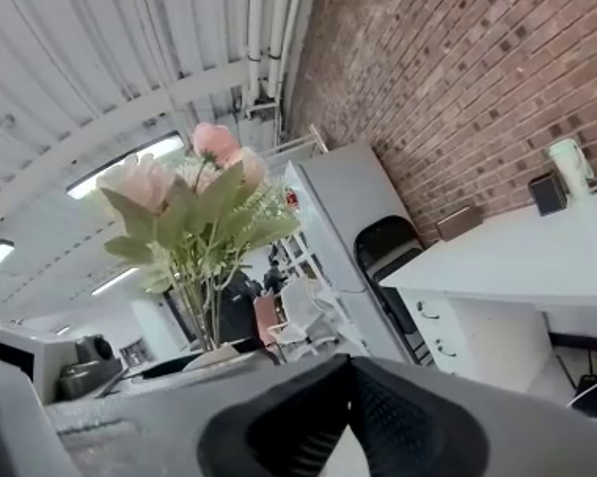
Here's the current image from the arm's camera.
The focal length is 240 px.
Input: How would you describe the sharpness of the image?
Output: Somewhat soft and slightly blurry.
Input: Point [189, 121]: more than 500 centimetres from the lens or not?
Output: Nope.
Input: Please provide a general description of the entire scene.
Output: The photograph shows a tilted view of an indoor room with a brick wall on the right and a white ceiling fitted with bright lights. Pink flowers with green leaves stand near the camera, and black gripper fingers are visible at the bottom edge. A white desk with drawers, a black folding chair and a tall grey cabinet-like object are also in view.
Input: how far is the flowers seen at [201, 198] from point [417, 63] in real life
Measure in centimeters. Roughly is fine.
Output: It comes to 127 centimetres.
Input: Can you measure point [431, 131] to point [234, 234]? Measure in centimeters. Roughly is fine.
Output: approx 125 centimetres
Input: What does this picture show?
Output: The picture shows pink flowers with green leaves in a room with a brick wall, a white desk and a black chair, seen from behind a dark gripper.
